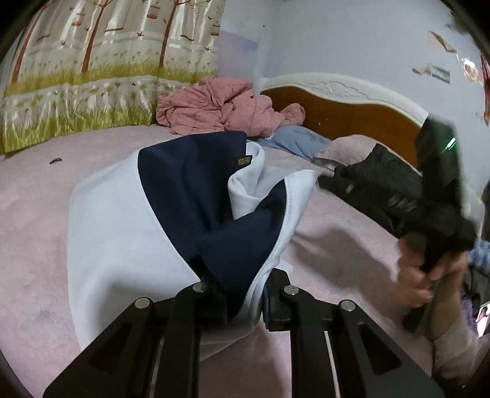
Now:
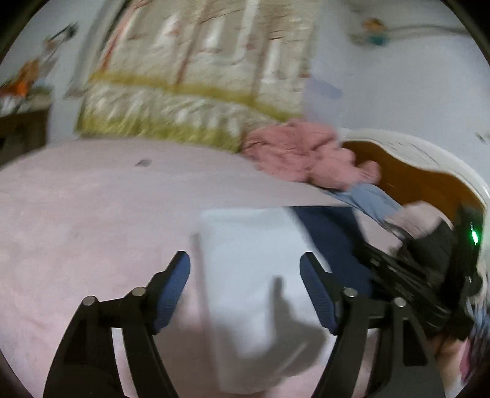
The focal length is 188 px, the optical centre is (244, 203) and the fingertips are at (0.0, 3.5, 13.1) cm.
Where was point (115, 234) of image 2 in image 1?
[26, 238]
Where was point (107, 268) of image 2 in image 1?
[21, 273]
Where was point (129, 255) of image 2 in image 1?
[37, 253]
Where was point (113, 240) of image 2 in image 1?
[25, 243]
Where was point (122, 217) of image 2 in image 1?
[34, 218]
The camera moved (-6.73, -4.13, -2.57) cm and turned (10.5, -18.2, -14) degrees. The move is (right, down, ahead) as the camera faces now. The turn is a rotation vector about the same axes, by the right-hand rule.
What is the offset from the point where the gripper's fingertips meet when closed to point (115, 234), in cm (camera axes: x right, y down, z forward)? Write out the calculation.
In image 1: (26, 238)
Lens distortion: too large to triangulate
Estimated depth ≈ 23.6 cm
Right of the camera ≈ -19.8 cm
Down from the camera ≈ 4.8 cm
Offset = (right, down, depth) − fingertips = (-19.8, 4.8, 23.6) − (0.0, 3.5, 13.1) = (-19.8, 1.3, 10.5) cm
Between the fingers? no
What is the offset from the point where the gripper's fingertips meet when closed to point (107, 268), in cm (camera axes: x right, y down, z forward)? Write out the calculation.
In image 1: (21, 273)
Lens distortion: too large to triangulate
Estimated depth ≈ 17.8 cm
Right of the camera ≈ -17.1 cm
Down from the camera ≈ 8.0 cm
Offset = (right, down, depth) − fingertips = (-17.1, 8.0, 17.8) − (0.0, 3.5, 13.1) = (-17.1, 4.5, 4.7) cm
Between the fingers? no
